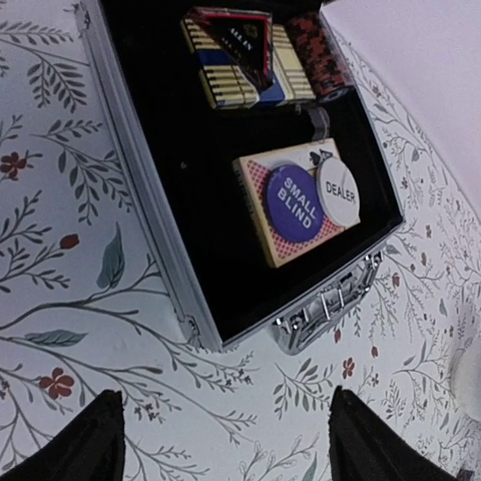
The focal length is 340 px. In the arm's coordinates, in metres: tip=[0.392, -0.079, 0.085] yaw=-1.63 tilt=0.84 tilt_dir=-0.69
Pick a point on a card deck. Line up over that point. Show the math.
Card deck: at (294, 200)
Spot straight below the gripper: (139, 365)
Offset right in the picture ≈ 0.077 m
Offset up in the picture ≈ 0.090 m
Picture right, in the arm's axes = (cos(yaw), sin(yaw)) = (cos(-1.63), sin(-1.63)) = (-0.059, -0.998)
Picture up, in the arm's axes = (-sin(yaw), cos(yaw)) = (0.998, -0.059)
Move = offset right × picture right + offset up × picture up = 0.077 × (-0.059, -0.998) + 0.090 × (0.998, -0.059) = (0.085, -0.082) m
New position = tip + move = (0.392, -0.079) + (0.085, -0.082) = (0.477, -0.161) m
Length of the move = √(0.085² + (-0.082)²) = 0.118 m
Lined up already (within 0.02 m)? 0.118 ≥ 0.02, so no
